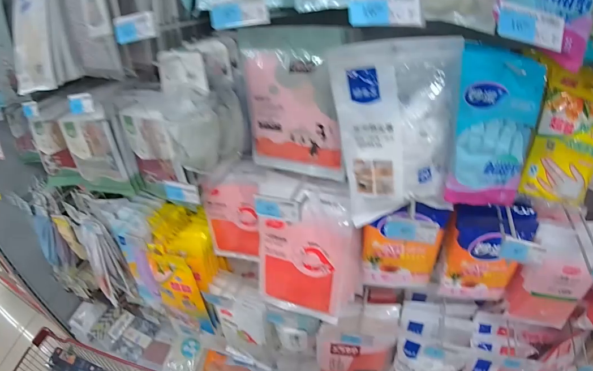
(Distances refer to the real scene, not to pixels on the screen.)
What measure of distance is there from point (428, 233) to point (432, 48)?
0.288 meters

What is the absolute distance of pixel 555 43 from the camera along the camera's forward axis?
289 mm

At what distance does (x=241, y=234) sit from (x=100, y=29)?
2.598 ft

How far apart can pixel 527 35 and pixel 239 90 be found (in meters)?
0.515

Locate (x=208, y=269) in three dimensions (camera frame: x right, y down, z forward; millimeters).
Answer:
(-266, 249, 1005)

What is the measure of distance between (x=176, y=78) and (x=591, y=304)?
3.439 ft

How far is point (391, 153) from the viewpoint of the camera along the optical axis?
0.545 metres

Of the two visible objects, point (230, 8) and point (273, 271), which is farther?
point (273, 271)

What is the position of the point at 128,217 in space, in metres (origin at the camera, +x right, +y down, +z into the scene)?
(-0.555, 0.096, 1.053)

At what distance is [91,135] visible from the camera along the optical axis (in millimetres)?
870

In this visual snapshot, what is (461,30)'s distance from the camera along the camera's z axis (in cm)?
59.8

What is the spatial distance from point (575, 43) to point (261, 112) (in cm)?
55.0

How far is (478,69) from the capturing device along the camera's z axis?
446mm

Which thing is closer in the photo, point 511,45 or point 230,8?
point 230,8

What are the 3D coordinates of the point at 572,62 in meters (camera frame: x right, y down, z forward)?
(0.358, -0.173, 0.327)

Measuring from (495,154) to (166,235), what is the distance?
882mm

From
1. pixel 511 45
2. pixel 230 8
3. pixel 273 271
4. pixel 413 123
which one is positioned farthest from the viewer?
pixel 273 271

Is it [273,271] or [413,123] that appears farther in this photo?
[273,271]

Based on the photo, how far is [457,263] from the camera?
688 millimetres

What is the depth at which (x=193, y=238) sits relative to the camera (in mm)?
967

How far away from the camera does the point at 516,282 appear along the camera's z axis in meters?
0.666

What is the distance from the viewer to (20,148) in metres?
1.262

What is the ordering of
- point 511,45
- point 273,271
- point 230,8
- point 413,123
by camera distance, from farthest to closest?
point 273,271 → point 511,45 → point 413,123 → point 230,8
